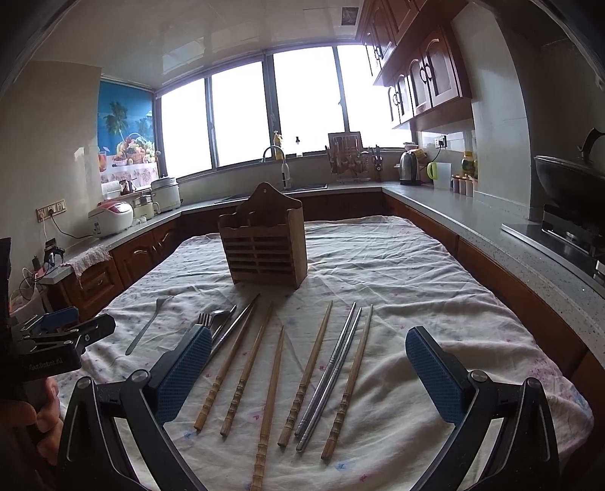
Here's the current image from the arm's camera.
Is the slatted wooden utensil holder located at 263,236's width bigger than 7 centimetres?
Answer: yes
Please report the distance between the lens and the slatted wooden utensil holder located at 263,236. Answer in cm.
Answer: 39.2 centimetres
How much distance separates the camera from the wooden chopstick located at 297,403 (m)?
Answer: 0.192 metres
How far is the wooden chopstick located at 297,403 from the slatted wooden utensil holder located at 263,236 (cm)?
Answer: 27.5 centimetres
